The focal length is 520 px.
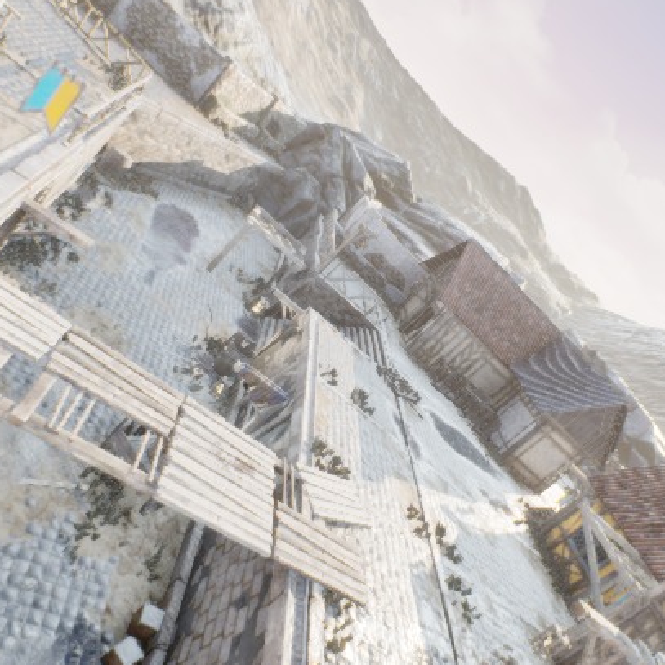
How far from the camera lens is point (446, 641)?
10.1m

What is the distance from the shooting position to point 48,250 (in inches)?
628

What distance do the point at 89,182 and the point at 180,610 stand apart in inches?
688

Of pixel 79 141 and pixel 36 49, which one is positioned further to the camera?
pixel 36 49

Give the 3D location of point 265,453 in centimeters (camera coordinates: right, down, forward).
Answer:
(-122, 229, 992)

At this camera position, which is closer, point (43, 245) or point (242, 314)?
point (43, 245)

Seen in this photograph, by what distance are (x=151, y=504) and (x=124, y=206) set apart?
14.8m

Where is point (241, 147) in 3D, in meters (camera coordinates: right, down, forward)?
(-5.12, -10.60, 30.97)

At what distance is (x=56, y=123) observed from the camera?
4.50 m

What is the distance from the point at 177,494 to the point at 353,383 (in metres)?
9.85

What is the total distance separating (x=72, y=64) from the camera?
64.0 ft

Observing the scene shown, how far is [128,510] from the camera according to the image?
36.6ft

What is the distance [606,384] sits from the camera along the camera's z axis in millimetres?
23116

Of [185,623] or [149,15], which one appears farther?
[149,15]

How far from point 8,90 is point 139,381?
32.7ft

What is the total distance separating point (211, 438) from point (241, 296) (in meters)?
15.9

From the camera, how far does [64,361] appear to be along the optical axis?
26.1 ft

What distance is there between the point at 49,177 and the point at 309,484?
9236mm

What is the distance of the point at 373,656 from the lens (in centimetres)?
837

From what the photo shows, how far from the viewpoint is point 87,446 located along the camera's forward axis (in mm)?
7249

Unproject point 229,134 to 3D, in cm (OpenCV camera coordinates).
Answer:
(-595, -1171, 3201)

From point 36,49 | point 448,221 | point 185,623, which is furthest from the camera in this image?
point 448,221

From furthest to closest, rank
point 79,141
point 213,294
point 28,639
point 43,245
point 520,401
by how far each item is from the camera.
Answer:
1. point 520,401
2. point 213,294
3. point 43,245
4. point 79,141
5. point 28,639
